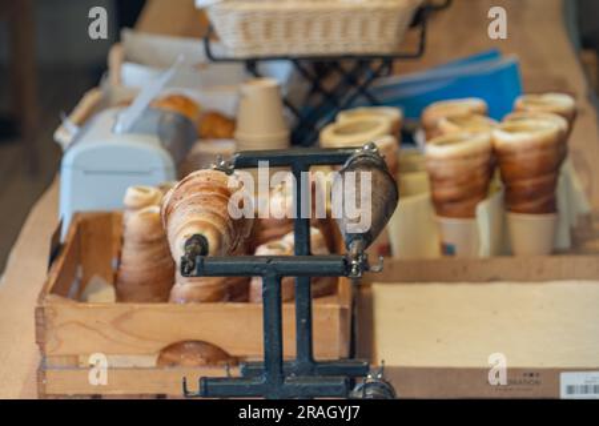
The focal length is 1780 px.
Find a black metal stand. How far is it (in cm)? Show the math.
Pixel: (272, 276)
Endpoints: (282, 396), (288, 151)
Size in pixels = sqrt((288 - 282)**2 + (396 - 151)**2) = 245 px
Physical size ~ 22.8 cm
Distance = focal length * physical size / size in pixels = 1780 * 22.8 / 245 = 165.6 cm
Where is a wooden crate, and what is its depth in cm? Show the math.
Pixel: (148, 325)
Endpoints: (36, 317), (348, 338)
Size in pixels = sqrt((348 - 36)**2 + (338 - 317)**2) = 313 px
Physical size ~ 36.3 cm
Distance = focal length * physical size / size in pixels = 1780 * 36.3 / 313 = 206.4 cm
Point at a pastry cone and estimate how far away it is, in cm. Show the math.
Pixel: (530, 163)
Endpoints: (527, 120), (531, 213)
Size in pixels = sqrt((531 - 527)**2 + (213 - 120)**2) = 93 px
Physical size ~ 13.0 cm
Distance = focal length * physical size / size in pixels = 1780 * 13.0 / 93 = 248.8 cm
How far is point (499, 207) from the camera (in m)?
2.517
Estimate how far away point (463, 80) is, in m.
3.095
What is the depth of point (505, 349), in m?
2.169
